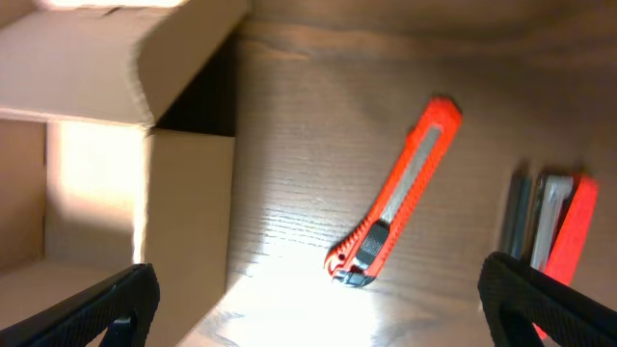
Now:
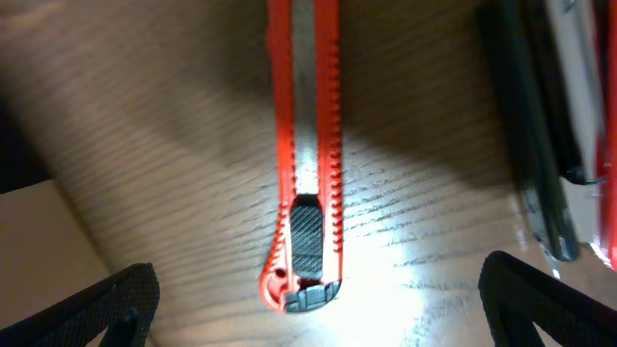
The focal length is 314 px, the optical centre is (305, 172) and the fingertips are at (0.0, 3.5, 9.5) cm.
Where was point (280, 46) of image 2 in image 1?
[413, 145]
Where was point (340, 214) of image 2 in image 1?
[395, 239]
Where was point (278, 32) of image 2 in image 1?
[416, 138]
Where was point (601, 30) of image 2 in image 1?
[560, 218]
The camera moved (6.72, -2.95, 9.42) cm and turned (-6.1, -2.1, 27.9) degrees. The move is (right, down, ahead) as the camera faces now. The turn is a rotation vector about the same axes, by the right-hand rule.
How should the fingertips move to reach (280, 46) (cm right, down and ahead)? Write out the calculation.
In image 1: (413, 145)
Lens distortion: small
Corrected for the turn = (413, 145) rotated by (6.1, 2.1, -27.9) degrees = (394, 59)
Disparity in x = 394 - 280 = 114 px
Pixels from centre = 394 - 305 = 89 px
Depth = (focal length × move right - pixels from centre × move ahead) / disparity = (314 × 6.72 - 89 × 9.42) / 114 = (2110.08 - 838.38) / 114 = 1271.7 / 114 = 11.2 cm
Right of the camera = (x - centre x) × depth / focal length = (280 - 305) × 11.2 / 314 = -0.9 cm
Down from the camera = (y - centre y) × depth / focal length = (46 - 172) × 11.2 / 314 = -4.5 cm
From the fingertips = (right, down, depth) - fingertips = (-0.9, -4.5, 11.2) - (0.0, 3.5, 9.5) = (-0.9, -8.0, 1.7) cm
If I closed now, would that point be between the fingertips? no
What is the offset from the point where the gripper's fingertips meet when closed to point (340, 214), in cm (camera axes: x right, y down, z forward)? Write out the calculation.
In image 1: (395, 239)
Lens distortion: small
Corrected for the turn = (395, 239) rotated by (6.1, 2.1, -27.9) degrees = (419, 154)
Disparity in x = 419 - 340 = 79 px
Pixels from centre = 419 - 305 = 114 px
Depth = (focal length × move right - pixels from centre × move ahead) / disparity = (314 × 6.72 - 114 × 9.42) / 79 = (2110.08 - 1073.88) / 79 = 1036.2 / 79 = 13.1 cm
Right of the camera = (x - centre x) × depth / focal length = (340 - 305) × 13.1 / 314 = 1.5 cm
Down from the camera = (y - centre y) × depth / focal length = (214 - 172) × 13.1 / 314 = 1.8 cm
From the fingertips = (right, down, depth) - fingertips = (1.5, 1.8, 13.1) - (0.0, 3.5, 9.5) = (1.5, -1.7, 3.6) cm
If I closed now, would that point be between the fingertips? no
